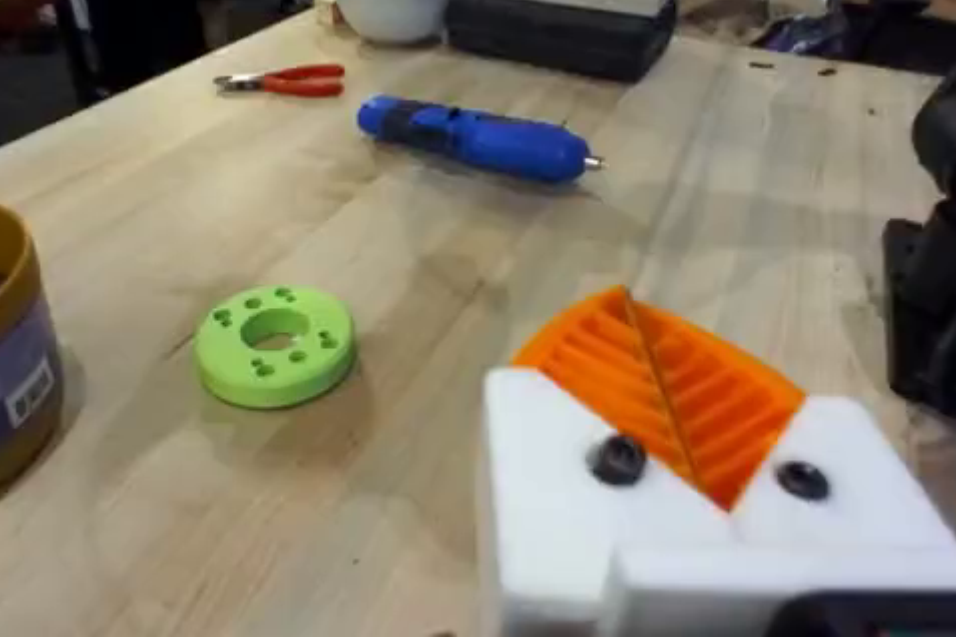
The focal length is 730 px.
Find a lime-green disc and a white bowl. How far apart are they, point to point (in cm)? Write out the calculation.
Lime-green disc: pixel (277, 333), depth ≈ 43.2 cm
White bowl: pixel (391, 17), depth ≈ 82.6 cm
Gap in the image plane ≈ 33.3 cm
Depth gap = 82.6 − 43.2 = 39.4 cm
Total distance = √(gap in the image plane² + depth gap²) = √(33.3² + 39.4²) = 51.6 cm
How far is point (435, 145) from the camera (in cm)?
61.9
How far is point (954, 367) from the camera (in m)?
0.407
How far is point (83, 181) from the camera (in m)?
0.588
